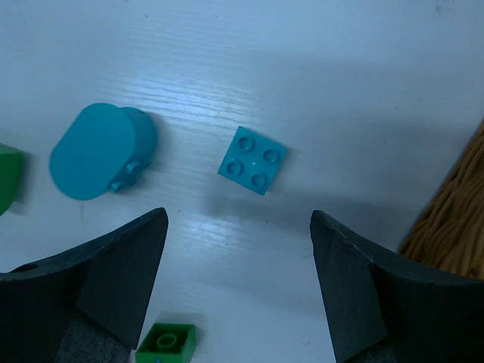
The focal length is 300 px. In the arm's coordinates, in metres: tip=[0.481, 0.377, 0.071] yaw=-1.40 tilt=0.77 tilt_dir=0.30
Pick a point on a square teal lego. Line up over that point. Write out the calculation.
Square teal lego: at (253, 161)
Going straight down, the gripper lands at: (249, 199)
Gap right in the image: about 0.005 m
Gap up in the image: about 0.027 m
Image right, in the arm's axes = (cos(yaw), sin(yaw)) = (cos(-1.40), sin(-1.40)) = (0.170, -0.985)
Image up, in the arm's axes = (-sin(yaw), cos(yaw)) = (0.985, 0.170)
Move = gap right * image right + gap up * image up = 0.005 * (0.170, -0.985) + 0.027 * (0.985, 0.170) = (0.027, 0.000) m
New position = tip + move = (0.481, 0.377) + (0.027, 0.000) = (0.508, 0.377) m
Length of the move = sqrt(0.027^2 + 0.000^2) = 0.027 m
Already lined up (within 0.02 m)? 0.027 >= 0.02, so no
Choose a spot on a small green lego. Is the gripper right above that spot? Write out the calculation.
Small green lego: at (168, 340)
Going straight down, the gripper lands at: (249, 199)
Gap right in the image: about -0.058 m
Gap up in the image: about -0.102 m
Image right, in the arm's axes = (cos(yaw), sin(yaw)) = (cos(-1.40), sin(-1.40)) = (0.170, -0.985)
Image up, in the arm's axes = (-sin(yaw), cos(yaw)) = (0.985, 0.170)
Move = gap right * image right + gap up * image up = -0.058 * (0.170, -0.985) + (-0.102) * (0.985, 0.170) = (-0.110, 0.040) m
New position = tip + move = (0.481, 0.377) + (-0.110, 0.040) = (0.371, 0.417) m
Length of the move = sqrt((-0.110)^2 + 0.040^2) = 0.117 m
Lined up (within 0.02 m)? 0.117 >= 0.02, so no
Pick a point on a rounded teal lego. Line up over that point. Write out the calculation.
Rounded teal lego: at (102, 151)
Going straight down, the gripper lands at: (249, 199)
Gap right in the image: about -0.079 m
Gap up in the image: about 0.033 m
Image right, in the arm's axes = (cos(yaw), sin(yaw)) = (cos(-1.40), sin(-1.40)) = (0.170, -0.985)
Image up, in the arm's axes = (-sin(yaw), cos(yaw)) = (0.985, 0.170)
Move = gap right * image right + gap up * image up = -0.079 * (0.170, -0.985) + 0.033 * (0.985, 0.170) = (0.019, 0.083) m
New position = tip + move = (0.481, 0.377) + (0.019, 0.083) = (0.500, 0.460) m
Length of the move = sqrt(0.019^2 + 0.083^2) = 0.085 m
Already lined up (within 0.02 m)? 0.085 >= 0.02, so no
